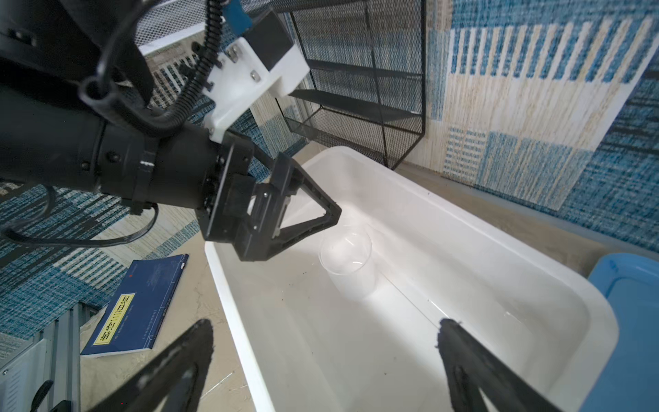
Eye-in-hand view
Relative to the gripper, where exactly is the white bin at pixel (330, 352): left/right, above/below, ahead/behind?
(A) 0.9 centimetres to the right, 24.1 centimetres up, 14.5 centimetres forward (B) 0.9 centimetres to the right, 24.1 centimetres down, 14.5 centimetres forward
(B) 0.9 centimetres to the right, 24.1 centimetres down, 14.5 centimetres forward
